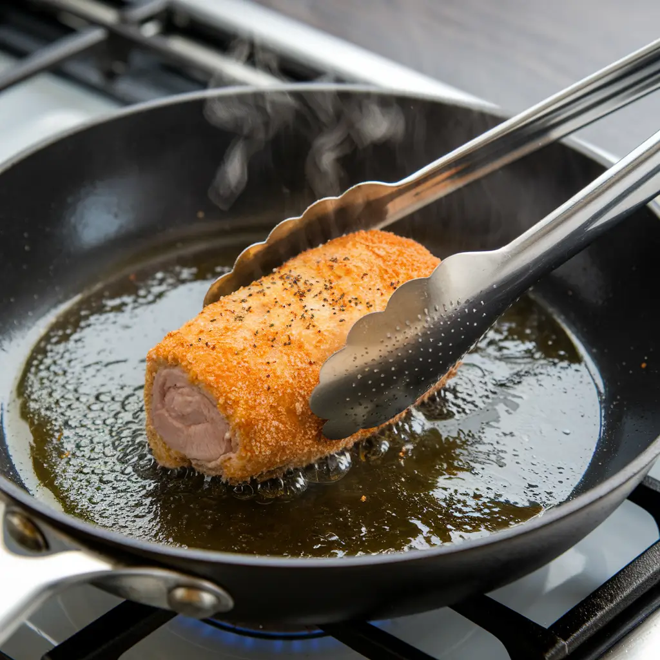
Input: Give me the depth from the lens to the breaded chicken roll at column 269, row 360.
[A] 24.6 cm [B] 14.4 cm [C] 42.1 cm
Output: [C]
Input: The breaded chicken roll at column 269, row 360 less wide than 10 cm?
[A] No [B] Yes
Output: [B]
